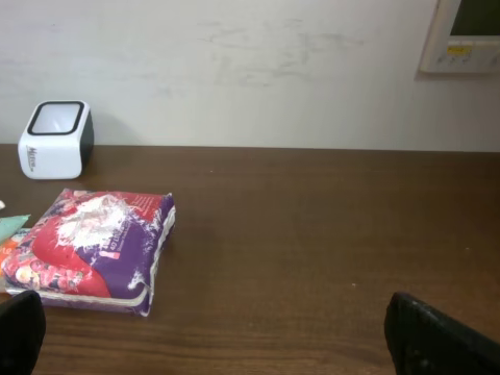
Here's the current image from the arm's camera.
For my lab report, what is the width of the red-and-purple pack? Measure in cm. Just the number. 12.0
